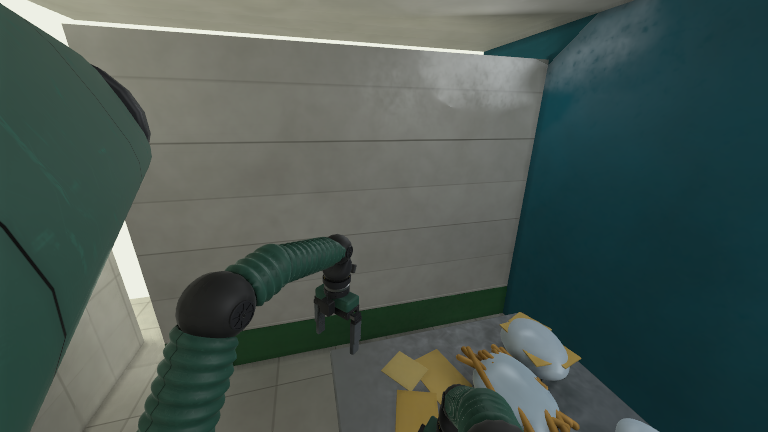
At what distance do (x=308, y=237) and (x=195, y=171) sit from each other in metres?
0.708

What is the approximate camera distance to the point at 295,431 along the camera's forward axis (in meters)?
1.549

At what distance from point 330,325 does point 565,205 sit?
1798 mm

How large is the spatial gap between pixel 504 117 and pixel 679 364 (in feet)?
5.143

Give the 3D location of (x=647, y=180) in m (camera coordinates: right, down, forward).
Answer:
(1.272, -0.171, 1.354)

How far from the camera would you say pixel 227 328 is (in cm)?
35.2

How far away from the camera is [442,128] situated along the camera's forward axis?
1.788 m

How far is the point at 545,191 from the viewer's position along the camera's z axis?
1940 mm

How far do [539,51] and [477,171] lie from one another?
89.5 centimetres

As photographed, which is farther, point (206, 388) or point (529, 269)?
point (529, 269)

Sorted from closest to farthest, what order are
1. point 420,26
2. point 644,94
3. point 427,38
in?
point 644,94 → point 420,26 → point 427,38

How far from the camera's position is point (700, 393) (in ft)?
4.027

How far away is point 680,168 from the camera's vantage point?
123.1 cm

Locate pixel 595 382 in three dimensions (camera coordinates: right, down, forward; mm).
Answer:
(788, 620, 1045)

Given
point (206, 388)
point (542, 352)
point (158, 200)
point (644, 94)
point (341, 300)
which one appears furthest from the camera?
point (158, 200)

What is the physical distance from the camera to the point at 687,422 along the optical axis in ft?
4.200

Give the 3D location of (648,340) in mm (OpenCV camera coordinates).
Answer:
(1325, 624, 1405)

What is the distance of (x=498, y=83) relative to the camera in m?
1.789

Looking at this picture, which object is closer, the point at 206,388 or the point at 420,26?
the point at 206,388

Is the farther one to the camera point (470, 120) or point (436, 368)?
point (470, 120)

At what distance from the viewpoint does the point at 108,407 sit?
166.4 centimetres

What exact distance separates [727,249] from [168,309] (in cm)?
276.8

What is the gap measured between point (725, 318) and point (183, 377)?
1.818m
